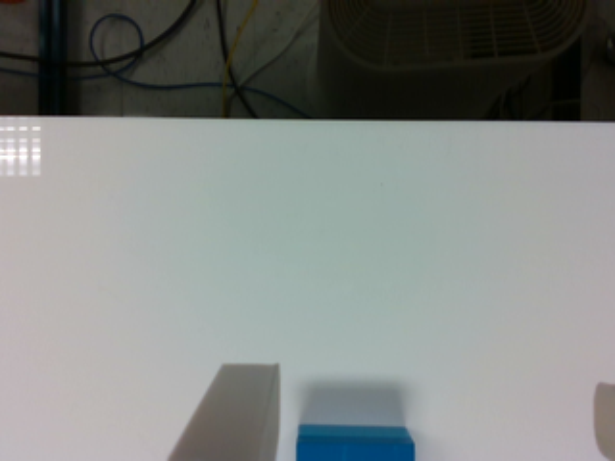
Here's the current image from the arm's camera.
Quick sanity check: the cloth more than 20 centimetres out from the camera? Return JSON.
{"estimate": null}
Estimate depth: the block. Report lengths in centimetres. Return JSON.
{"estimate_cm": 34.0}
